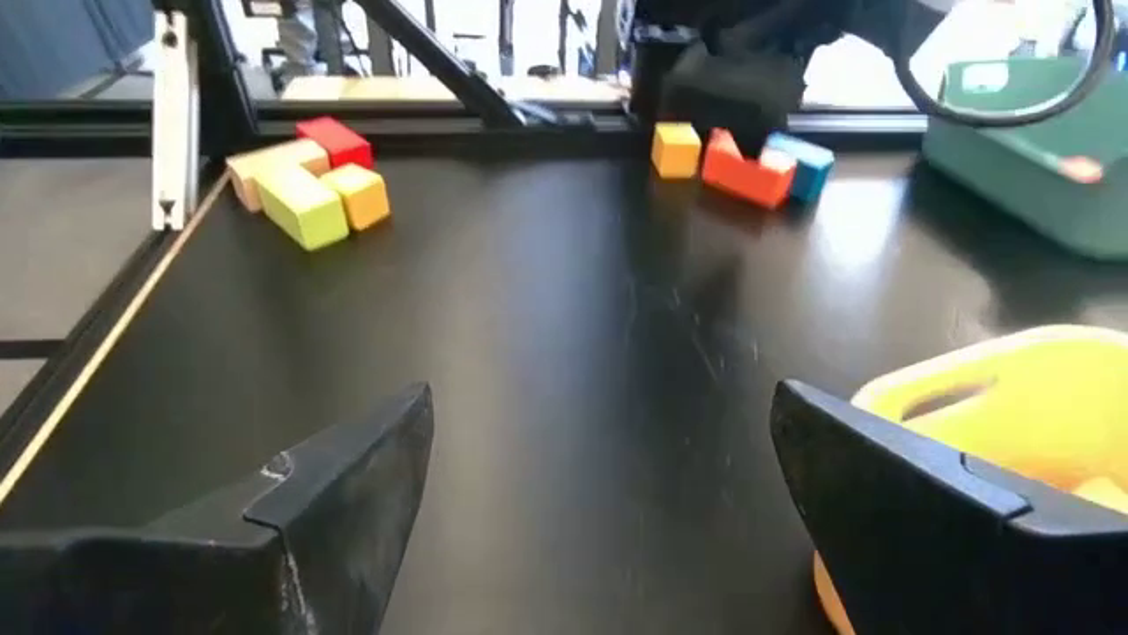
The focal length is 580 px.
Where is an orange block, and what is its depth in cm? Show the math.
Location: (753, 179)
Endpoints: (705, 153), (789, 185)
Size in pixels = √((789 − 705)² + (185 − 153)²) = 90 px
Actual size ≈ 6.8 cm
Depth = focal length × actual size / size in pixels = 580 × 6.8 / 90 = 43.8 cm
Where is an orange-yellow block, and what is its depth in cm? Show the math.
Location: (349, 179)
Endpoints: (342, 164), (378, 221)
Size in pixels = √((378 − 342)² + (221 − 164)²) = 67 px
Actual size ≈ 4.6 cm
Depth = focal length × actual size / size in pixels = 580 × 4.6 / 67 = 39.8 cm
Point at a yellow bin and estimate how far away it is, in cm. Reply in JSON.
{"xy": [1019, 397], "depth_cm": 21.7}
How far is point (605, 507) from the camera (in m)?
0.24
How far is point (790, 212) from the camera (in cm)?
43.6
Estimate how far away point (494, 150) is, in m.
0.49
